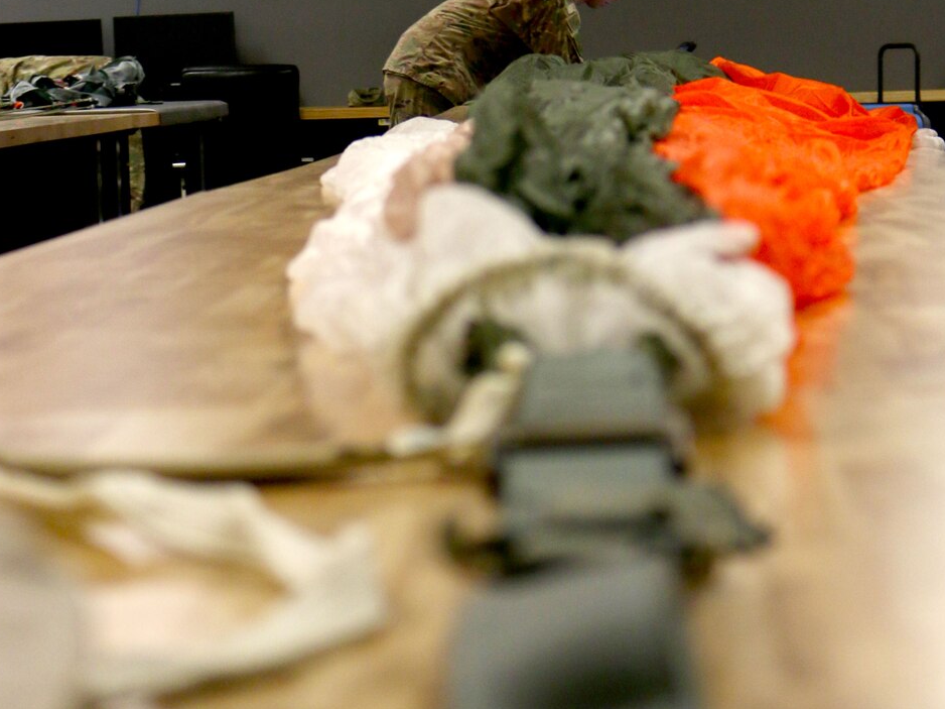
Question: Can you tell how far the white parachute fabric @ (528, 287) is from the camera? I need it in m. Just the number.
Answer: 1.46

